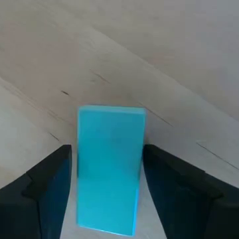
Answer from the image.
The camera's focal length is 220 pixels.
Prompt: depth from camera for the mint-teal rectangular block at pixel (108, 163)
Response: Roughly 9.7 centimetres

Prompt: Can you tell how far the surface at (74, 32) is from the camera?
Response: Roughly 9.4 centimetres

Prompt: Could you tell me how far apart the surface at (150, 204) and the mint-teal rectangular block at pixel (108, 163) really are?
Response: Roughly 3.2 centimetres

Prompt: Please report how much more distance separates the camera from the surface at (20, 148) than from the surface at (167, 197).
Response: Roughly 2.3 centimetres

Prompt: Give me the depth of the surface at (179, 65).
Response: Roughly 9.5 centimetres

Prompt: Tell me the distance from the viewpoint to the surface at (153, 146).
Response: Roughly 10.3 centimetres

